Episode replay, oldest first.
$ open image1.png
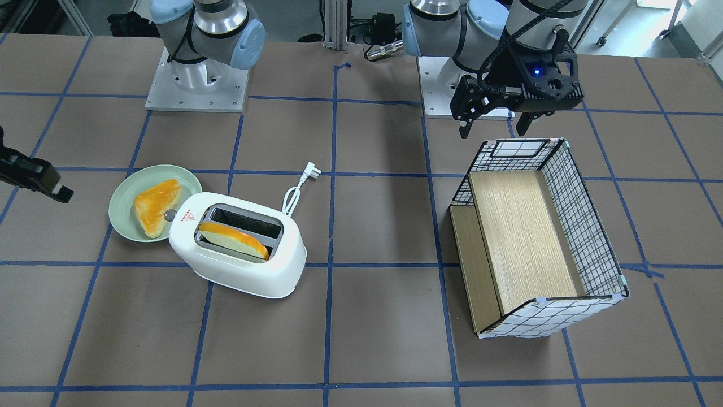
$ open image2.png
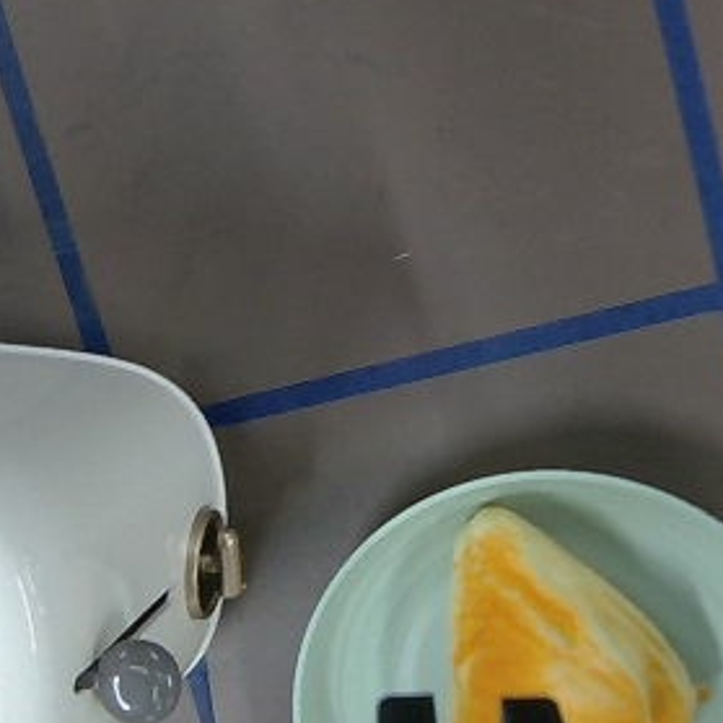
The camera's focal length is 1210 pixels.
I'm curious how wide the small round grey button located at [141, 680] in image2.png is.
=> 0.024 meters
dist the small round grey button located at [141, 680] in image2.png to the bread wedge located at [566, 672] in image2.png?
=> 0.158 meters
